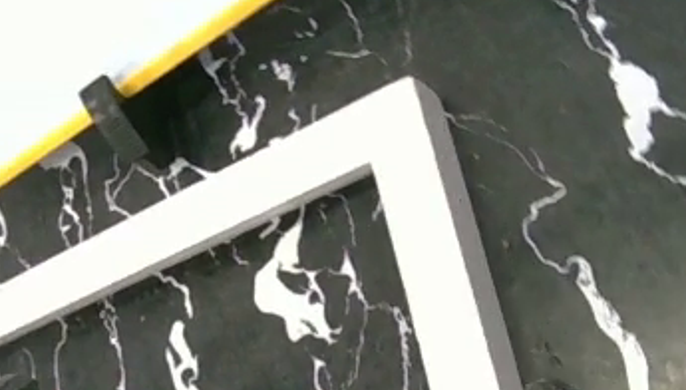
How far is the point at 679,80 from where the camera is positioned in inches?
9.51

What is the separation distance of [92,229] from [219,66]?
86mm

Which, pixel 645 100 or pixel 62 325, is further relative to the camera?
pixel 62 325

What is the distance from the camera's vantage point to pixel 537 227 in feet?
0.830

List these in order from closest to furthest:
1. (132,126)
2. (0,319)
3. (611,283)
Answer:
(611,283), (132,126), (0,319)

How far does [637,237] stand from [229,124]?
0.505 ft

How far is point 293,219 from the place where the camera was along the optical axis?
29.9 centimetres

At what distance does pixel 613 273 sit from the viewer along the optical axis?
0.239 m

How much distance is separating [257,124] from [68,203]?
10.0 centimetres

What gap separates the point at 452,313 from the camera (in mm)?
240

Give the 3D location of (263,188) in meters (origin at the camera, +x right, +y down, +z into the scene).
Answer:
(-0.026, -0.002, 0.284)

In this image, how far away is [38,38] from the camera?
1.023 feet

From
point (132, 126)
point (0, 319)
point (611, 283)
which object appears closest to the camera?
point (611, 283)

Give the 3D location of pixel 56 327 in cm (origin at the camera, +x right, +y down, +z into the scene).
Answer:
(-11.9, 5.5, 35.1)

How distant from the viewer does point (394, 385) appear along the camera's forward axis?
0.872ft

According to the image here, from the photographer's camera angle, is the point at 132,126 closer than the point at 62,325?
Yes

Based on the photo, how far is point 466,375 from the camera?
234 millimetres

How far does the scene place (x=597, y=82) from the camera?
0.831 ft

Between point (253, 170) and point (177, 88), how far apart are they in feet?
0.234

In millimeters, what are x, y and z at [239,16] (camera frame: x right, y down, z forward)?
(-34, -58, 293)

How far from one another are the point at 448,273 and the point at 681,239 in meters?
0.062

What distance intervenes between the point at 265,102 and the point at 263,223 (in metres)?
0.047

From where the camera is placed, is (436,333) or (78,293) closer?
(436,333)
